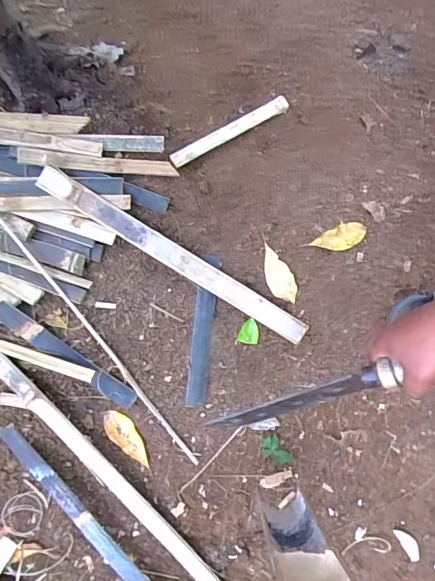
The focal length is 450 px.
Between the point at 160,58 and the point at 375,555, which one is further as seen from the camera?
the point at 160,58

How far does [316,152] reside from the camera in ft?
2.614

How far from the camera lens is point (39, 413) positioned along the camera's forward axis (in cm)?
65.8

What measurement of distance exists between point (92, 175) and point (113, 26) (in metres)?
0.348

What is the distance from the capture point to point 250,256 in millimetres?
759

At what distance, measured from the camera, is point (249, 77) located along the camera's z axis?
2.702 feet

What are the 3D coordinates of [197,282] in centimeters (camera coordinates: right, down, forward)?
(-3.2, -1.3, 70.9)

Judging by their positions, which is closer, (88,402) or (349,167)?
(88,402)

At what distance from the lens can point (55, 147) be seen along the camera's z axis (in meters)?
0.671

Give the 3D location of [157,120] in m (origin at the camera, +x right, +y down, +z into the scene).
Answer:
(-0.104, -0.291, 0.769)

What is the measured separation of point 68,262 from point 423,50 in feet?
2.636

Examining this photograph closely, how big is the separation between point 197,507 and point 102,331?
309mm

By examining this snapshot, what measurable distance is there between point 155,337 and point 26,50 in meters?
0.444

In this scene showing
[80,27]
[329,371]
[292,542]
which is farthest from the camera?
[80,27]

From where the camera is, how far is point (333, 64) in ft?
2.760

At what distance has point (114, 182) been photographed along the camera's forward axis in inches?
26.72

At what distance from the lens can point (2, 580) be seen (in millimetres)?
656

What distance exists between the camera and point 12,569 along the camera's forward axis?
66.3 cm

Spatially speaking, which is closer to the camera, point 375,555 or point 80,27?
point 375,555

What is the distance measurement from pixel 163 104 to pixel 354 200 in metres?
0.378

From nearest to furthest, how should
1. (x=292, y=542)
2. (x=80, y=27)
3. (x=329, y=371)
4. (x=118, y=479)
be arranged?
(x=292, y=542) < (x=118, y=479) < (x=329, y=371) < (x=80, y=27)

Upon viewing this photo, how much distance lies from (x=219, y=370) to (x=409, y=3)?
840 mm

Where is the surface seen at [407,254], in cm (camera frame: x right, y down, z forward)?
(33.4, -6.4, 78.7)
